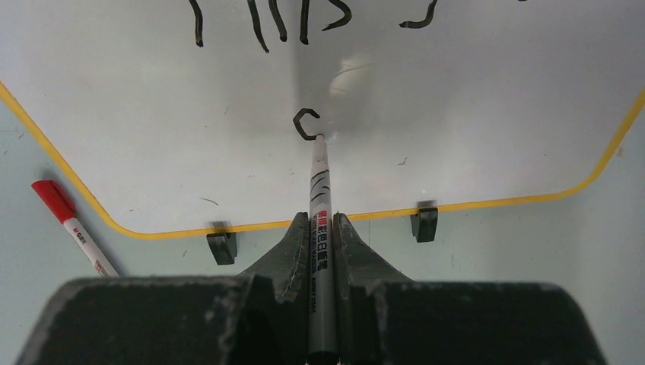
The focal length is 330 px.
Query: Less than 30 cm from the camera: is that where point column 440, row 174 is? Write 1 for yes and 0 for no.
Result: 1
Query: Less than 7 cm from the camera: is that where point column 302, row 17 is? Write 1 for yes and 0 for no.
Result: 0
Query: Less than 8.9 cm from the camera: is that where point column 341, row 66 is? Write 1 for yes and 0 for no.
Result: 0
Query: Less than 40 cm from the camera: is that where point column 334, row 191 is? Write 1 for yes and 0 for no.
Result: 1
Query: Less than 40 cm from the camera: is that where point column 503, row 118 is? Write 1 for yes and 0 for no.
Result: 1
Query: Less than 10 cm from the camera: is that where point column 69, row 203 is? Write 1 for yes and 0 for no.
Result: 0
